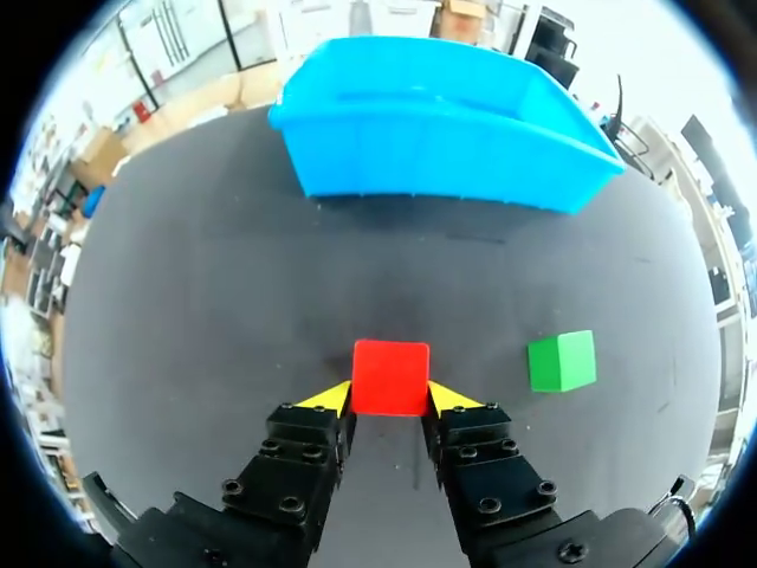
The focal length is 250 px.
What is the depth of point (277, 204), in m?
0.154
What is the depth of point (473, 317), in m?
0.136
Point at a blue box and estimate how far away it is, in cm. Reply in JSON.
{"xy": [438, 142], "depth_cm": 11.4}
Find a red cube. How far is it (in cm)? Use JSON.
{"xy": [390, 376], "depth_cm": 9.8}
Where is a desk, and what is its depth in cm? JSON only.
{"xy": [179, 356], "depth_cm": 11.6}
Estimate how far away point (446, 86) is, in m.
0.193
